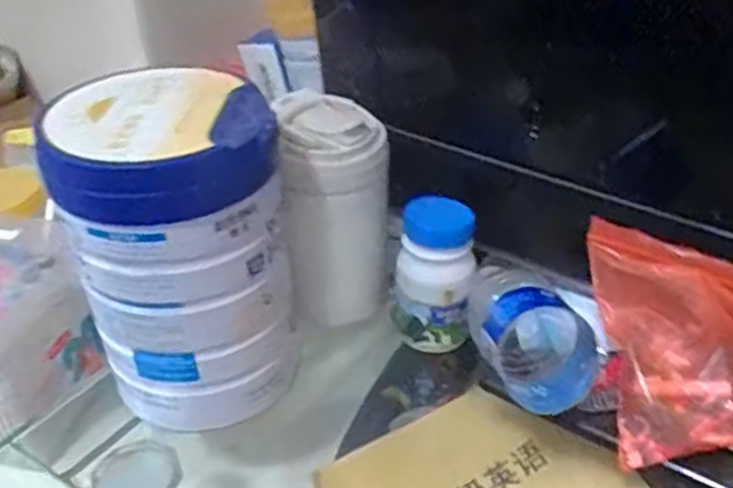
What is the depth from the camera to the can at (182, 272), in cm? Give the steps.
Edge pixels: (150, 67), (184, 432)
Physical span across the line of sight ≈ 22.4 cm
Span in pixels = √((184 − 150)² + (432 − 67)²) = 367 px
Focal length ≈ 760 px
Distance = focal length × physical span ÷ span in pixels = 760 × 22.4 ÷ 367 = 46.4 cm
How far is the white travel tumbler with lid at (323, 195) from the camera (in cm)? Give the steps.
Edge pixels: (324, 93), (352, 324)
Physical span across the line of sight ≈ 16.2 cm
Span in pixels = √((352 − 324)² + (324 − 93)²) = 233 px
Distance = focal length × physical span ÷ span in pixels = 760 × 16.2 ÷ 233 = 52.8 cm
